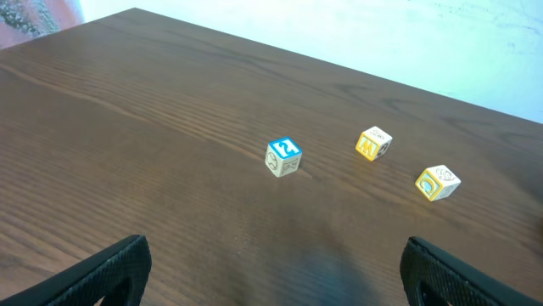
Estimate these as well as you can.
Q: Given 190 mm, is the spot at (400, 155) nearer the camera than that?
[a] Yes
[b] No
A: b
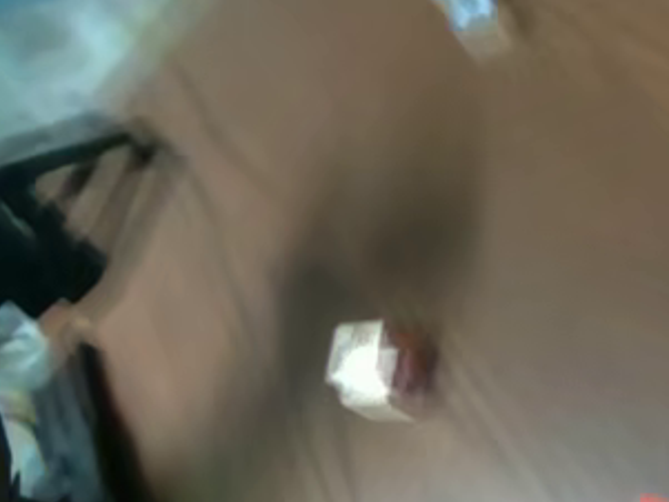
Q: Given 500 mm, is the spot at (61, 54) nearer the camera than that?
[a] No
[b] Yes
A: a
